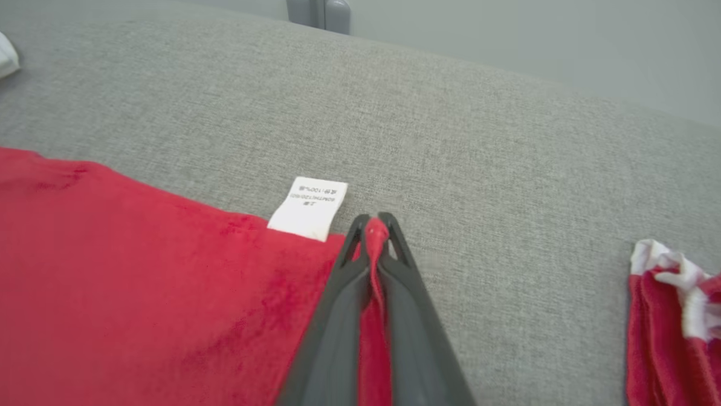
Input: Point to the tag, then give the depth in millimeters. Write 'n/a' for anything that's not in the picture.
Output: <309, 207>, 140 mm
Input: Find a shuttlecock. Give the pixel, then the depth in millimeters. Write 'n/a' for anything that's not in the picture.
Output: n/a
